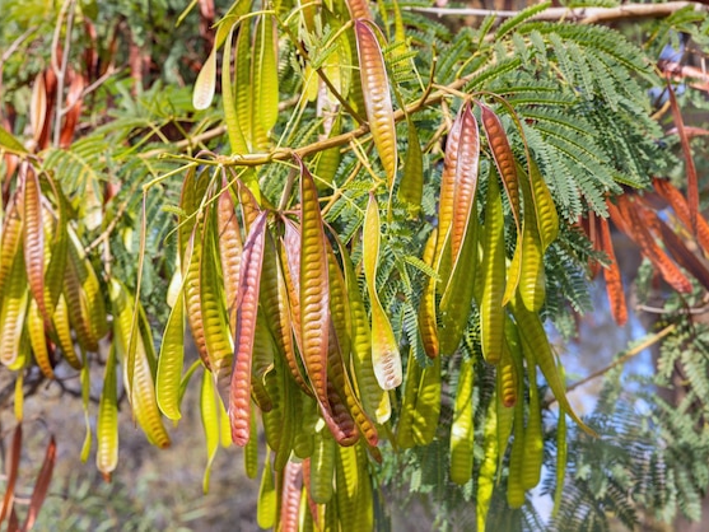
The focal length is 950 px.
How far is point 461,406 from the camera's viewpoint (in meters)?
0.81

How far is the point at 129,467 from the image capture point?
3819mm

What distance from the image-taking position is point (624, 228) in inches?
40.3

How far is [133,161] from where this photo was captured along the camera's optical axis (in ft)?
3.59

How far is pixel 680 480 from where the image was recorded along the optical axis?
4.48 ft

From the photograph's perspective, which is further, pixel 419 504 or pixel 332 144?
pixel 419 504

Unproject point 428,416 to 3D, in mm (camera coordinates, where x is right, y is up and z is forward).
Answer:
(58, -118, 741)

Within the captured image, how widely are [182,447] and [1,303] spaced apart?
322cm

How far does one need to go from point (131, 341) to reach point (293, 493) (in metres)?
0.22

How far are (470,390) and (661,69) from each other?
1.71 feet

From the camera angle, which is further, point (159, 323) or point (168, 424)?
point (168, 424)

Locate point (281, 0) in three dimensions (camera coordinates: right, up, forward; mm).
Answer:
(-67, 244, 870)

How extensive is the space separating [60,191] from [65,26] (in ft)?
2.27

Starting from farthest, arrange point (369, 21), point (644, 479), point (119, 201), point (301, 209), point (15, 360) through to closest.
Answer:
point (644, 479) > point (119, 201) > point (15, 360) > point (369, 21) > point (301, 209)

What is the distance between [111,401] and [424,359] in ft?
1.26

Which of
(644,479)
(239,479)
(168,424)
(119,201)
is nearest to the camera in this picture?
(119,201)

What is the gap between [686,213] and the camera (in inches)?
39.8

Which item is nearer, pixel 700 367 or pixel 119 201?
pixel 119 201

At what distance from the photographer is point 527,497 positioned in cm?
108

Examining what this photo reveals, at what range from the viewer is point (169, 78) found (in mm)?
1539

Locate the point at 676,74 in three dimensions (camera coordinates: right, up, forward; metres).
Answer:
(0.37, 0.22, 1.09)

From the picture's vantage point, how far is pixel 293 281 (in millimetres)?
582

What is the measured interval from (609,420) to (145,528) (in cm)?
211
